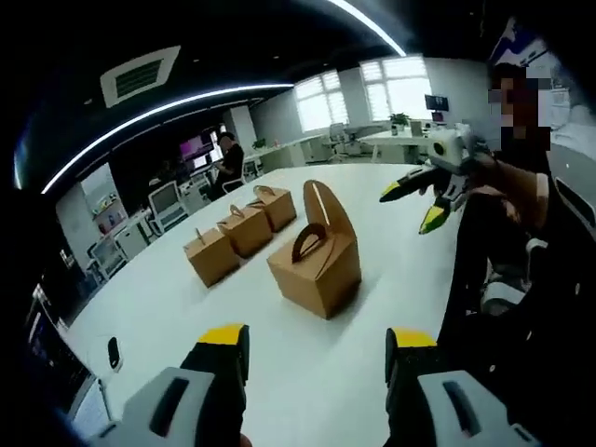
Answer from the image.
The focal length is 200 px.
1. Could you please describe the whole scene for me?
The photo shows an office-like room with a large white table, on which four brown cardboard boxes are standing. Gripper jaws with yellow tips reach in from the bottom, and a person on the right has another gripper beside them. Desks, chairs, a seated person and bright windows can be seen in the background.
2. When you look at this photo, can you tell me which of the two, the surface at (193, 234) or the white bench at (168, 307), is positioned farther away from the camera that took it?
surface at (193, 234)
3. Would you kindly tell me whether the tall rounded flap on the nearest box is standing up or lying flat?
The tall rounded flap is standing up.
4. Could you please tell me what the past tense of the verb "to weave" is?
Wove
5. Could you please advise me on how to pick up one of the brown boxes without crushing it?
Hold it gently by the handle on top, or support it lightly on both sides, since it looks like thin cardboard.
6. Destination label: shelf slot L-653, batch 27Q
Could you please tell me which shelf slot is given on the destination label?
The shelf slot is L-653.
